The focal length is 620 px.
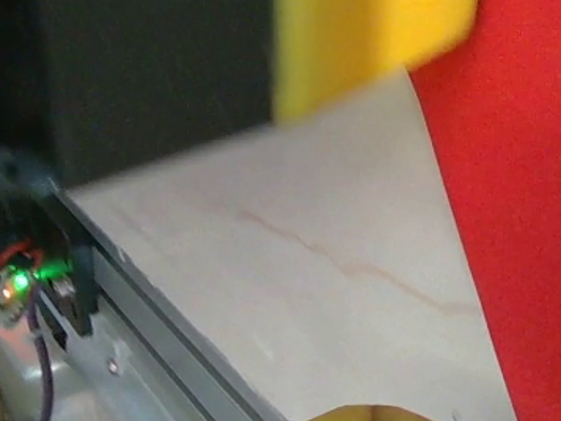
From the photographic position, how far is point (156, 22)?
8.1 centimetres

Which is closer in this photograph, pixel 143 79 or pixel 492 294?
pixel 143 79

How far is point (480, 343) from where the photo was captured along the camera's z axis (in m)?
0.12

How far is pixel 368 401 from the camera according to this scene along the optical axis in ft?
0.52

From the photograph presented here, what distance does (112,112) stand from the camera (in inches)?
3.43

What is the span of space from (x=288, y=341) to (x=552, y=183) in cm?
10.8

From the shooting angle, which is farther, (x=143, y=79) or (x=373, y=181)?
(x=373, y=181)

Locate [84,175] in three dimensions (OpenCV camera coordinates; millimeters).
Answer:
(-27, -5, 92)

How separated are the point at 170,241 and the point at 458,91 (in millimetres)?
154

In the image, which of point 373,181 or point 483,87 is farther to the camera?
point 373,181

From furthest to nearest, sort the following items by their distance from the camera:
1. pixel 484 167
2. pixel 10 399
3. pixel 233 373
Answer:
1. pixel 10 399
2. pixel 233 373
3. pixel 484 167

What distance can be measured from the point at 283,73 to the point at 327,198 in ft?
0.23

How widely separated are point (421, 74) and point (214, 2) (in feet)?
0.16

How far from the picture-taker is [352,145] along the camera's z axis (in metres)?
0.14

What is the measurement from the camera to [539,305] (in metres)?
0.10

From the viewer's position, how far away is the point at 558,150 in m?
0.09

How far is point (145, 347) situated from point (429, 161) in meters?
0.22

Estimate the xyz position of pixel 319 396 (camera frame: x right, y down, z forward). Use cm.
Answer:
(1.2, 5.4, 17.9)

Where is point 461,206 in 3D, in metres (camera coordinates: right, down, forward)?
(0.034, -0.001, 0.114)

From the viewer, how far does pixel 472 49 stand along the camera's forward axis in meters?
0.10

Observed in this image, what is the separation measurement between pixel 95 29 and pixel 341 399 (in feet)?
0.40

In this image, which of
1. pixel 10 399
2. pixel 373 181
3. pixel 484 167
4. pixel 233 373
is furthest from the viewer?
pixel 10 399

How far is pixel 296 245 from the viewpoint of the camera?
0.17 metres
